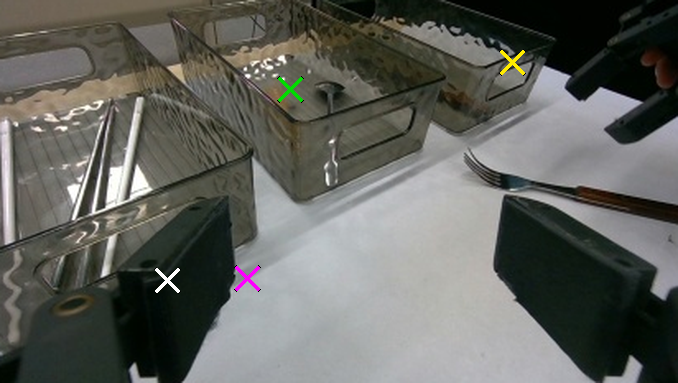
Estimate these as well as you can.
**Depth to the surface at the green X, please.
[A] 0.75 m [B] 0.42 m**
B

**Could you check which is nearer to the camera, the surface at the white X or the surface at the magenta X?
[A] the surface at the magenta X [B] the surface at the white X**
B

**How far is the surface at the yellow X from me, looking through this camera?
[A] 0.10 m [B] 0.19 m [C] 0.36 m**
C

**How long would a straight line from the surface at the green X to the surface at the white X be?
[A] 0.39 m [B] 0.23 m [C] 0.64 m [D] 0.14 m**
A

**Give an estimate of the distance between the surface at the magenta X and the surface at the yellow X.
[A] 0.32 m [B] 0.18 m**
A

